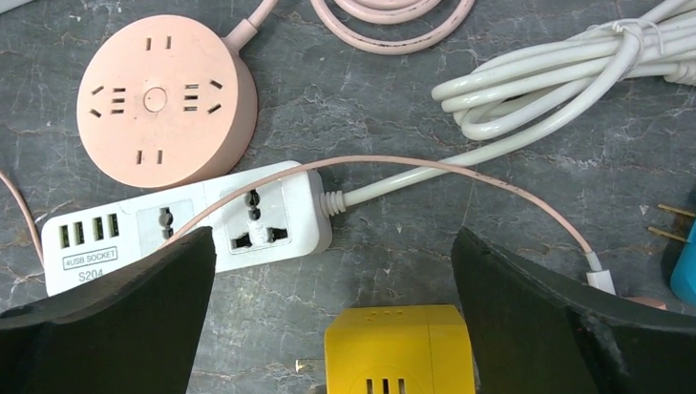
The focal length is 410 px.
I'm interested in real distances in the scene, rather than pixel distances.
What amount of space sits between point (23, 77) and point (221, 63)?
16.5 cm

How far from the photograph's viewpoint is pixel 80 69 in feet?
0.884

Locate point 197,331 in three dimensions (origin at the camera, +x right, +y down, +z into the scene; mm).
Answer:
(-47, 42, 128)

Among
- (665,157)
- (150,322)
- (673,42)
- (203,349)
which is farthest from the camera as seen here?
(203,349)

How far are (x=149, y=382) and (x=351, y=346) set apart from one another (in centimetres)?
8.8

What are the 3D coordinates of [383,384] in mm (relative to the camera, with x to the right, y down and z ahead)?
(14, 75, 165)

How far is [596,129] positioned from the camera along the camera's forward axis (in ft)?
0.715

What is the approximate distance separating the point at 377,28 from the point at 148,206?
0.538 ft

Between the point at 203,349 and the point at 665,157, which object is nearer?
the point at 665,157

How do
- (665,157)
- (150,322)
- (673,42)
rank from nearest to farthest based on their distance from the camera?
1. (150,322)
2. (673,42)
3. (665,157)

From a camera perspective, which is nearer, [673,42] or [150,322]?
[150,322]

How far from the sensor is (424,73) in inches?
9.22

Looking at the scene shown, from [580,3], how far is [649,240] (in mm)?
131

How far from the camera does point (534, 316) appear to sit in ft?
0.290

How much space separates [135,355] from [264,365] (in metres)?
0.155

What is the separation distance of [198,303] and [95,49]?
0.229 metres

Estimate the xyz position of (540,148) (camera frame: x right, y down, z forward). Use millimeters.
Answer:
(103, -26, 221)

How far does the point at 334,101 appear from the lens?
241mm

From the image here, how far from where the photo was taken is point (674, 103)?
0.701ft

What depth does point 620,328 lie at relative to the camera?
63 mm

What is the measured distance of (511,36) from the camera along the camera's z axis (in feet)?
0.751

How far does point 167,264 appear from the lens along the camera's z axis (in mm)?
106

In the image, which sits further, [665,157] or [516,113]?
[665,157]
